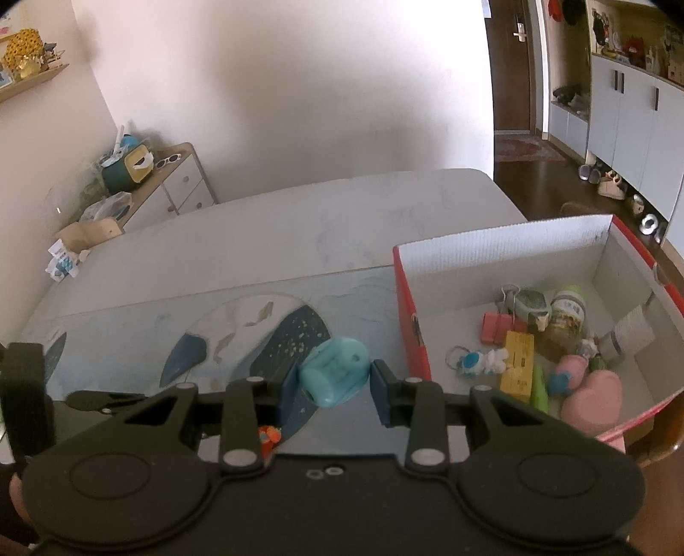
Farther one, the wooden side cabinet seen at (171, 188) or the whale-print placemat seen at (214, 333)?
The wooden side cabinet.

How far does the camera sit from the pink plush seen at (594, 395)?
21 centimetres.

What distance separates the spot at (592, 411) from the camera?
21 centimetres.

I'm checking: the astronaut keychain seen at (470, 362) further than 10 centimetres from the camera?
Yes.

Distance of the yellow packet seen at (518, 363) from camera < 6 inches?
No.

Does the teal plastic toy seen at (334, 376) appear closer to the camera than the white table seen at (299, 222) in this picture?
Yes.

